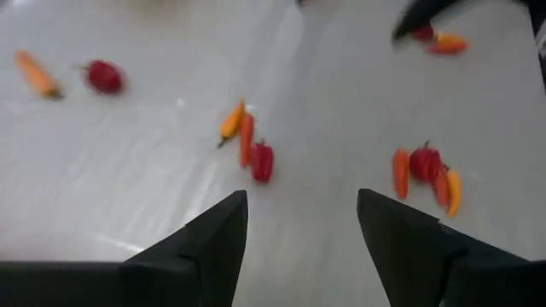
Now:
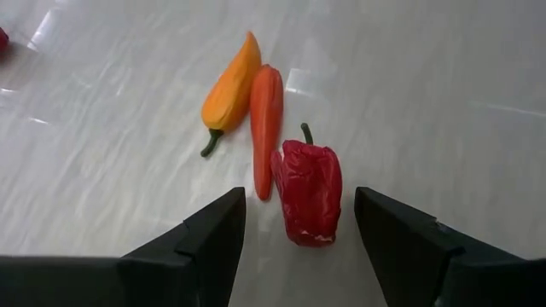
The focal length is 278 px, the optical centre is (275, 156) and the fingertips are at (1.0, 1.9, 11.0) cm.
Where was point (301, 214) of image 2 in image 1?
[258, 169]
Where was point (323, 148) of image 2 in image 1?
[268, 146]
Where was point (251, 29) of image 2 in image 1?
[242, 95]
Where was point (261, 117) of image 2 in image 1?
[244, 135]
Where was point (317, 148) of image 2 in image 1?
[265, 146]
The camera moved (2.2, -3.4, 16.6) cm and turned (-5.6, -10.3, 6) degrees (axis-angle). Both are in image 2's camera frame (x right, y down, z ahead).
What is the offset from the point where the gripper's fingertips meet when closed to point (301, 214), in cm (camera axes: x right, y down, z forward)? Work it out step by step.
In image 1: (258, 169)
Lens distortion: small
Without the rotation = (258, 169) rotated by (5.6, 10.3, -6) degrees = (308, 141)
Parallax in y = 141 - 214 = -73 px
Pixels from centre = 141 - 156 = -15 px
Depth = (focal length * move down - pixels from centre * move ahead) / parallax = (278 * (-3.4) - (-15) * 16.6) / (-73) = (-945.2 - (-249)) / (-73) = -696.2 / (-73) = 9.5 cm
Right of the camera = (x - centre x) * depth / focal length = (301 - 275) * 9.5 / 278 = 0.9 cm
Down from the camera = (y - centre y) * depth / focal length = (214 - 156) * 9.5 / 278 = 2.0 cm
From the fingertips = (right, down, depth) - fingertips = (0.9, 2.0, 9.5) - (1.0, 1.9, 11.0) = (-0.1, 0.1, -1.5) cm
Is that point where the fingertips would close? yes
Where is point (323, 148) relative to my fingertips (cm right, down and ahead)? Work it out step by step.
In image 1: (268, 146)
Lens distortion: small
Without the rotation = (268, 146) rotated by (5.6, 10.3, -6) degrees = (316, 116)
Parallax in y = 116 - 148 = -32 px
Pixels from centre = 116 - 156 = -40 px
Depth = (focal length * move down - pixels from centre * move ahead) / parallax = (278 * (-3.4) - (-40) * 16.6) / (-32) = (-945.2 - (-664)) / (-32) = -281.2 / (-32) = 8.8 cm
Right of the camera = (x - centre x) * depth / focal length = (323 - 275) * 8.8 / 278 = 1.5 cm
Down from the camera = (y - centre y) * depth / focal length = (148 - 156) * 8.8 / 278 = -0.3 cm
From the fingertips = (right, down, depth) - fingertips = (1.5, -0.3, 8.8) - (1.0, 1.9, 11.0) = (0.5, -2.2, -2.2) cm
Is that point where the fingertips would close? no
